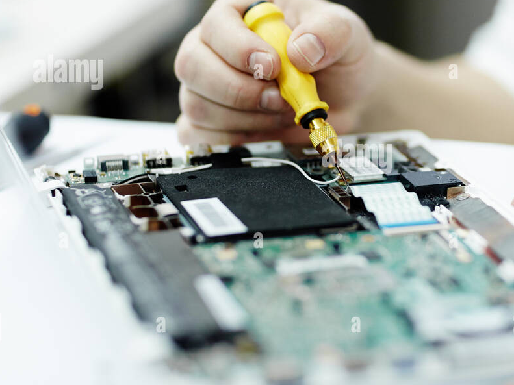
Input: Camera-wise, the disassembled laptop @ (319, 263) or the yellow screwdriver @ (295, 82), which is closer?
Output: The disassembled laptop sits closer.
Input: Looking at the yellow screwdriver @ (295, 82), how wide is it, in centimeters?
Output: 2.0 centimeters or so.
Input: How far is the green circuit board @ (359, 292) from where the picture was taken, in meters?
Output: That's 0.585 meters.
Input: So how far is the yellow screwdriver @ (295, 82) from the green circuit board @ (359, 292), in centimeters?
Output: Roughly 21.6 centimeters.
